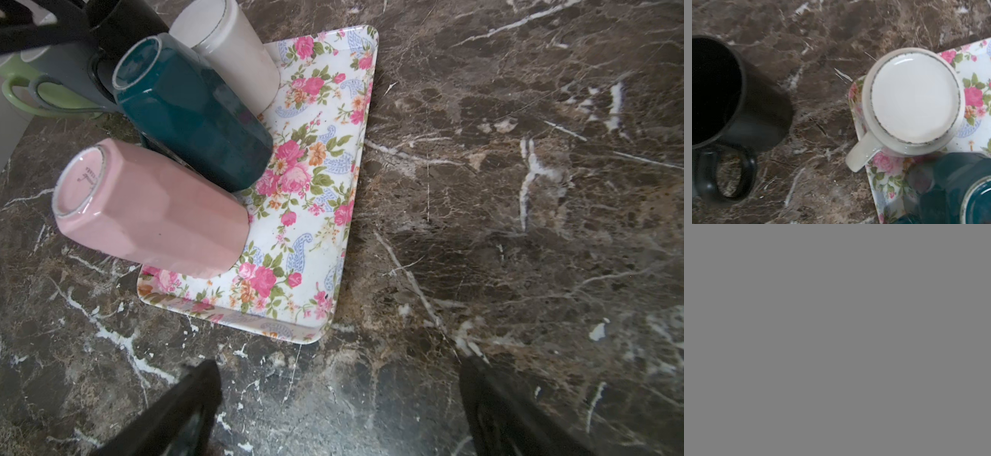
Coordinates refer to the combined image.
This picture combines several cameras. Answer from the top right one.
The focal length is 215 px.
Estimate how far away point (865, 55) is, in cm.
26.3
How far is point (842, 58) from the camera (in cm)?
26.2
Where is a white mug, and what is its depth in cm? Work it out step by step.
Pixel: (914, 97)
Endpoints: (901, 156), (924, 49)
Size in pixels = √((924 - 901)² + (156 - 49)²) = 109 px
Actual size ≈ 8.1 cm
Depth = focal length · actual size / size in pixels = 215 · 8.1 / 109 = 16.0 cm
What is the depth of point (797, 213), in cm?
22.9
